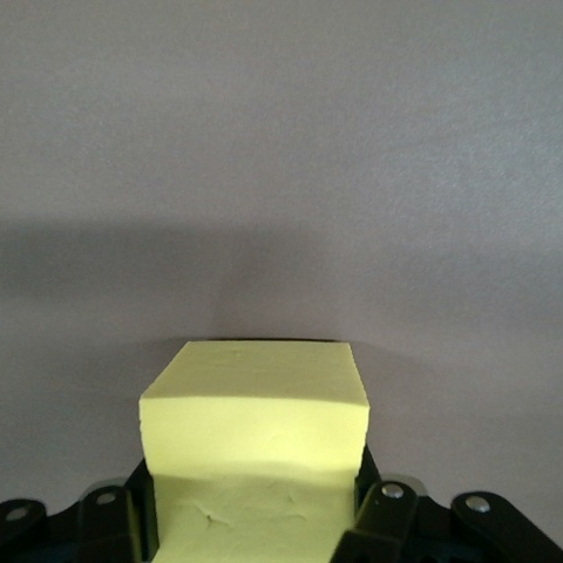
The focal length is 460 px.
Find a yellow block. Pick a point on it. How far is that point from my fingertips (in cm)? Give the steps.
Where the fingertips would meet: at (261, 448), depth ≈ 16.4 cm
Yellow block: at (253, 425), depth ≈ 11.8 cm
Forward = object depth − fingertip depth = 11.8 − 16.4 = -4.6 cm
Right of the fingertips ≈ 0.1 cm
Down from the fingertips ≈ -2.3 cm
Straight-line distance = √(forward² + right² + down²) = √((-4.6)² + 0.1² + (-2.3)²) = 5.1 cm
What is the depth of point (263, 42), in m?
0.169
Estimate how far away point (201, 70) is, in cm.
17.1
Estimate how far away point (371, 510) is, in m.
0.105
